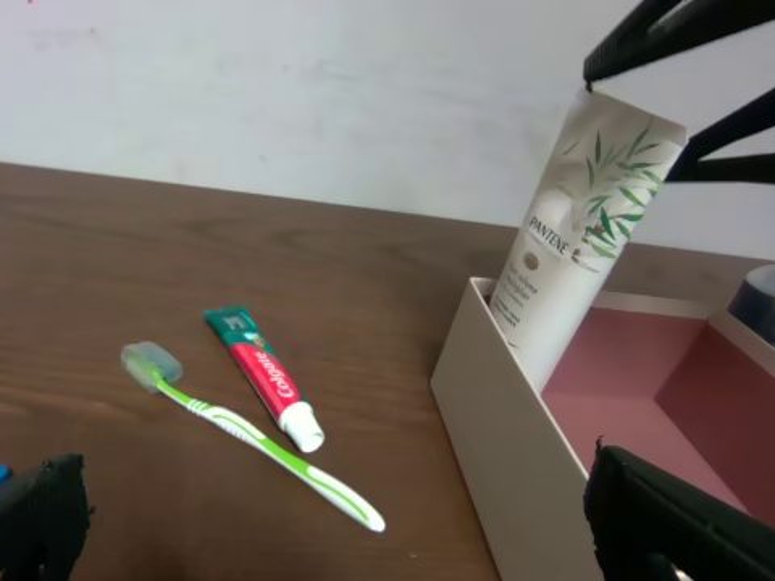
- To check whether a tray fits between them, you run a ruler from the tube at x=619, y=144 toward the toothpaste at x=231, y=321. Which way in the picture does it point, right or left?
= left
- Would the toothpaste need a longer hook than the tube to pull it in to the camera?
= yes
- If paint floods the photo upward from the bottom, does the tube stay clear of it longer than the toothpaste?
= yes
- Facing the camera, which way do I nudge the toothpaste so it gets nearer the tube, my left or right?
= left
